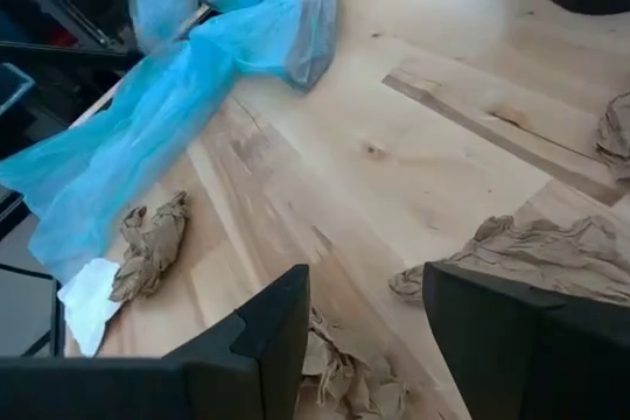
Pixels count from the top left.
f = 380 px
[request] What distance separates the light-blue bag @ column 125, row 135 from the camera?
A. 11.5 cm B. 5.9 cm C. 44.4 cm D. 22.6 cm
[reply] C
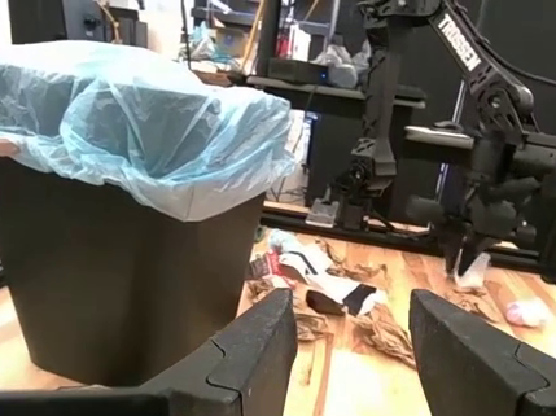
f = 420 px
[request] What distance separates the light-blue bag @ column 112, row 118 from the camera?
A. 23.1 cm B. 35.3 cm
[reply] A
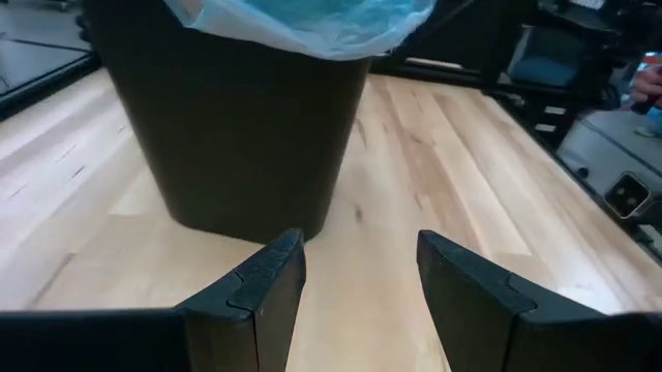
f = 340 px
[request] What distance separates the translucent light-blue plastic bag @ column 341, row 30 from the camera?
A. 27.2 cm B. 75.9 cm C. 45.5 cm D. 16.3 cm
[reply] D
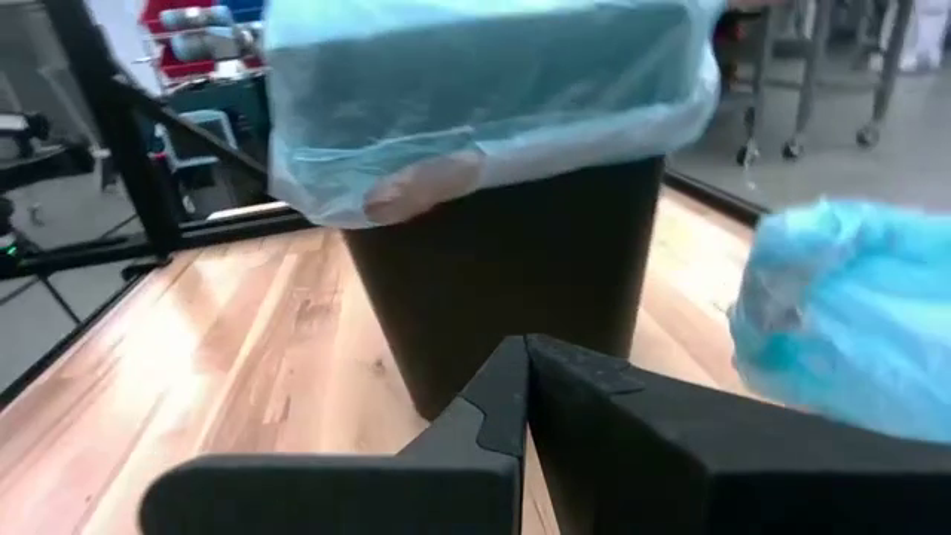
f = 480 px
[request] What distance separates the translucent light-blue plastic bag @ column 448, row 97 from the camera?
A. 19.7 cm B. 42.4 cm
[reply] A
